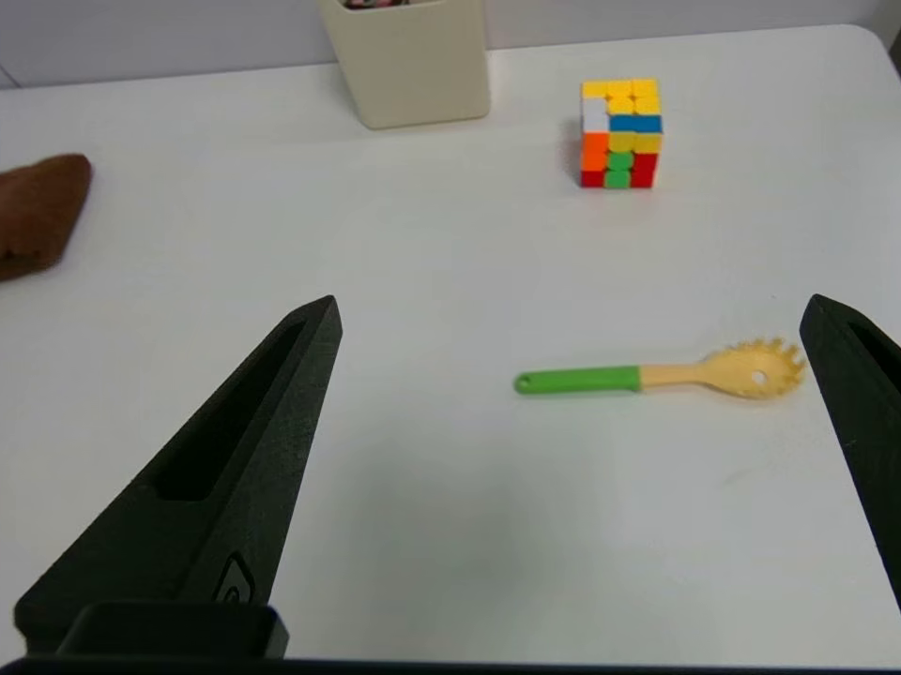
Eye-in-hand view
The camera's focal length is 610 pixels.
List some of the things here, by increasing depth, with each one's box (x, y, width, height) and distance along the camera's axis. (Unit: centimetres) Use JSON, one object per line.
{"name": "green handled pasta spoon", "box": [515, 338, 291, 61], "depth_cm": 37.5}
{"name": "rubik's cube", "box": [581, 79, 82, 109], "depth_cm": 42.1}
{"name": "wooden block", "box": [608, 131, 29, 21], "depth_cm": 42.5}
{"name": "beige plastic container", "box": [318, 0, 172, 129], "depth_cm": 46.6}

